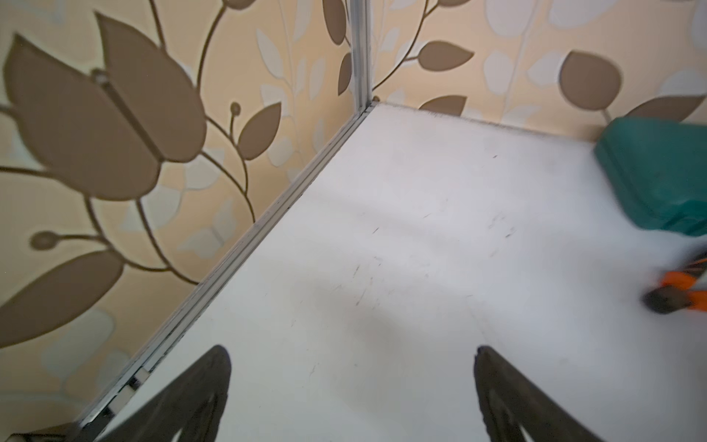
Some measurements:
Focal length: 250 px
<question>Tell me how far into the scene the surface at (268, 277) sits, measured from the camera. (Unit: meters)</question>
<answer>0.328 meters</answer>
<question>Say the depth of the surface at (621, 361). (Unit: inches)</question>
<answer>9.3 inches</answer>
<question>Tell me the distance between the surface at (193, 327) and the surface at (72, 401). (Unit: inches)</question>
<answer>5.7 inches</answer>
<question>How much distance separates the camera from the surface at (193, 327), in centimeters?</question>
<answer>29.6 centimeters</answer>
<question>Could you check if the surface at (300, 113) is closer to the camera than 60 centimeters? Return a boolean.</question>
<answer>True</answer>
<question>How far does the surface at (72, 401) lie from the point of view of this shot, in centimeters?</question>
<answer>27.7 centimeters</answer>
